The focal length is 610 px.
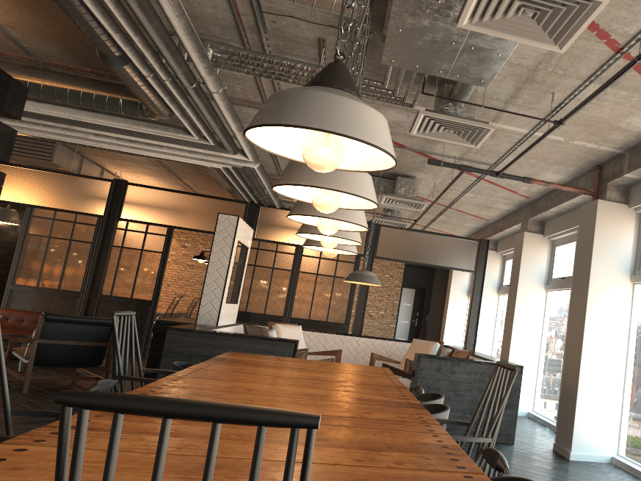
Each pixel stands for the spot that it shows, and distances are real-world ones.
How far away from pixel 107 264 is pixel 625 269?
7960 millimetres

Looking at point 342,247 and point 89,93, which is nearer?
point 342,247

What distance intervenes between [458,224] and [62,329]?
6.80m

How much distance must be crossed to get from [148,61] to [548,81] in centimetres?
286

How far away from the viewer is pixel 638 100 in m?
4.32

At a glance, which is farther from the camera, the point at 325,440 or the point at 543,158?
the point at 543,158

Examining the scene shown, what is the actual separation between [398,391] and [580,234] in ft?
12.7

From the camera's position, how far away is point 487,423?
287cm

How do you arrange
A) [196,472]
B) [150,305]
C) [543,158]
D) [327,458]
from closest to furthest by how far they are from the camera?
[196,472] → [327,458] → [543,158] → [150,305]

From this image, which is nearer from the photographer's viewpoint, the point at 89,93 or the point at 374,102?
the point at 374,102

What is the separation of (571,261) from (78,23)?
6103 millimetres

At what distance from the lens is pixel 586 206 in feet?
20.4

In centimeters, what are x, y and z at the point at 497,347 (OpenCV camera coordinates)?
(320, 201, 1099)

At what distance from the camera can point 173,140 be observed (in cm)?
727

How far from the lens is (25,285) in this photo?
11841 mm

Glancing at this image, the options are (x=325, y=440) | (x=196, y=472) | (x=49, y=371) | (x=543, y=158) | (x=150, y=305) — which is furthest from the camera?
(x=150, y=305)

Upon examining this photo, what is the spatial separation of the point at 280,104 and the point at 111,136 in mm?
6751

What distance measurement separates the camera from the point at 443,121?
474 cm

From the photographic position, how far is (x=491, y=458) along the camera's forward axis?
2.30 m

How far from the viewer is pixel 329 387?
10.6ft

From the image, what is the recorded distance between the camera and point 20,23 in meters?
5.79

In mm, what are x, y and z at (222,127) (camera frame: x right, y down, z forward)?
(-875, -1076, 6350)

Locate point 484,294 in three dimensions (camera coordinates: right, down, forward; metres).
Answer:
(3.04, 1.05, 11.37)
